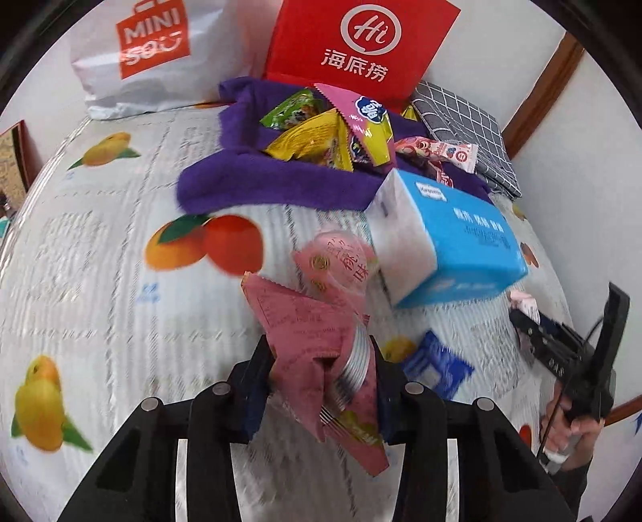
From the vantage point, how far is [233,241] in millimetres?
159

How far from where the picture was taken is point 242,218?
170mm

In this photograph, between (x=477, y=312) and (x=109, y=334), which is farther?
(x=477, y=312)

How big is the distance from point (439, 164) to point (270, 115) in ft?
0.717

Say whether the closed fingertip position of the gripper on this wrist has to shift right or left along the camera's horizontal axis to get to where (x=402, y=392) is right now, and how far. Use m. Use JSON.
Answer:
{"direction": "right", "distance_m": 0.029}

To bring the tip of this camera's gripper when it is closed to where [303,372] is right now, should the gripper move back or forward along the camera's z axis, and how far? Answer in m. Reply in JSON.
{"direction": "back", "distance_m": 0.052}

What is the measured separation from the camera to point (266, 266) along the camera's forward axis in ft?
0.519

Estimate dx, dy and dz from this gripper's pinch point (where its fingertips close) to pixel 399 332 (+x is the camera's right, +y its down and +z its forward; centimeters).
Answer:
(5.9, 0.3, 3.4)

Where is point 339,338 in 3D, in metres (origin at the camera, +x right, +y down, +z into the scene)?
(0.008, 0.020, 0.082)

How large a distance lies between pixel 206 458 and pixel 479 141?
0.625 metres

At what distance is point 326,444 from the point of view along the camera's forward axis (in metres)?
0.112

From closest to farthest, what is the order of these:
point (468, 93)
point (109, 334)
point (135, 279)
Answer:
point (109, 334) < point (135, 279) < point (468, 93)

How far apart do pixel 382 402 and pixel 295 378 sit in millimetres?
31

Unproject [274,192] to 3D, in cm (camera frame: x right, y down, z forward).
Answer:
(-3.1, -6.4, 17.3)

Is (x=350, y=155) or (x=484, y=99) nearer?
(x=350, y=155)

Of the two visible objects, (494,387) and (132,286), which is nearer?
(132,286)

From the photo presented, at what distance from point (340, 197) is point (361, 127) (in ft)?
0.244

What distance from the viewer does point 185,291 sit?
5.21 inches

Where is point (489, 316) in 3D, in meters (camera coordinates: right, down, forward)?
(0.178, 0.038, 0.206)

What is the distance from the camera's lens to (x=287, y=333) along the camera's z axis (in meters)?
0.089

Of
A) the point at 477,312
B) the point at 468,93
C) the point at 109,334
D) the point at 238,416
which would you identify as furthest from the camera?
the point at 468,93

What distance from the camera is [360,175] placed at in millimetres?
180

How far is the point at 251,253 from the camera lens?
0.521 ft

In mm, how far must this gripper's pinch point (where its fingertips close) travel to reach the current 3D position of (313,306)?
43

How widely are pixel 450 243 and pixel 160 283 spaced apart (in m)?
0.183

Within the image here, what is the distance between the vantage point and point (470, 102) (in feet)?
1.338

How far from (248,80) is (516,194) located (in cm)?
59.0
